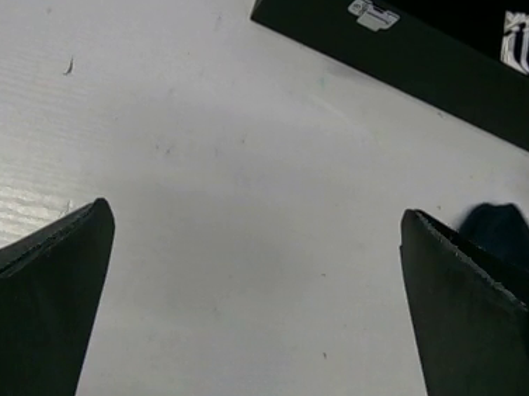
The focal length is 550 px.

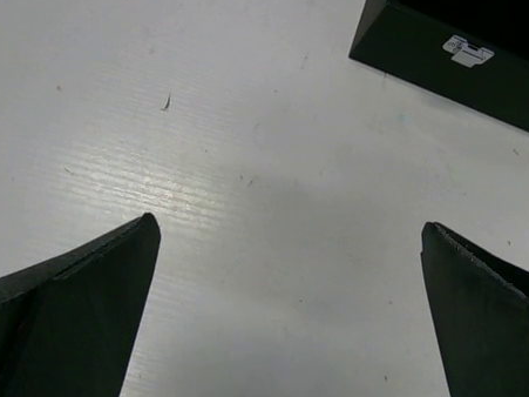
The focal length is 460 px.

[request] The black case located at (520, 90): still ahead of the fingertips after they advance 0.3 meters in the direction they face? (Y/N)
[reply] N.
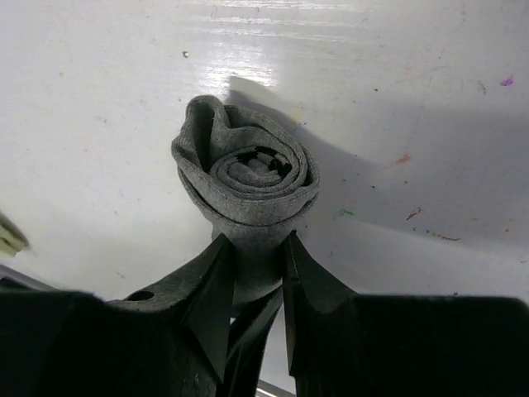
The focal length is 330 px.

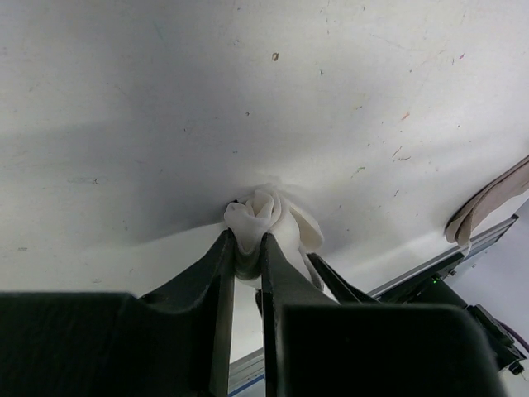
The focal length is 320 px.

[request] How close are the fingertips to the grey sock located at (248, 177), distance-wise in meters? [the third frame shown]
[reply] 0.031 meters.
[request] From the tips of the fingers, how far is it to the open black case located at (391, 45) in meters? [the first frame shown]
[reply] 0.260 meters.
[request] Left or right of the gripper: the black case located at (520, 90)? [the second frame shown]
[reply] Right.
